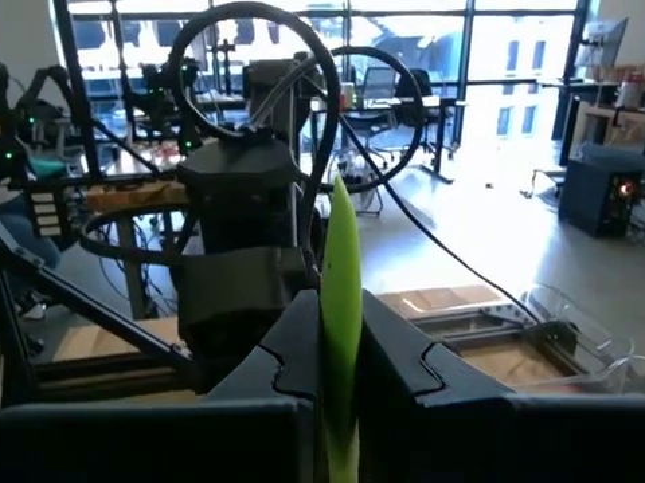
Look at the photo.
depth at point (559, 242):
3.32 m
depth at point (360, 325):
0.09 m
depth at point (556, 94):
4.49 m
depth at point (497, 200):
4.19 m
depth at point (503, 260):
2.99 m
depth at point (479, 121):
4.68 m
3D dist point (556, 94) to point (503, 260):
2.48 m
